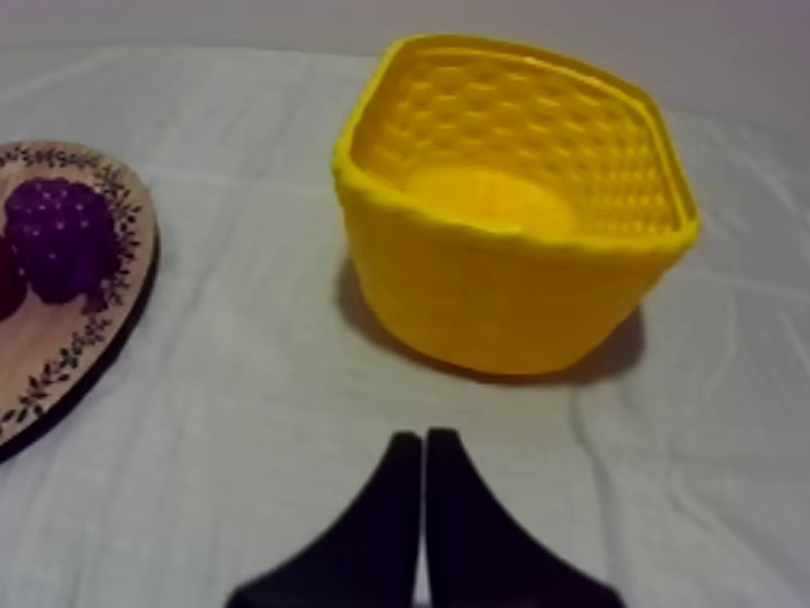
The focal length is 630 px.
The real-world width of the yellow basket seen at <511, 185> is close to 16.6 centimeters.
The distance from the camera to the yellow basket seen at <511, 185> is 46.6 centimeters.
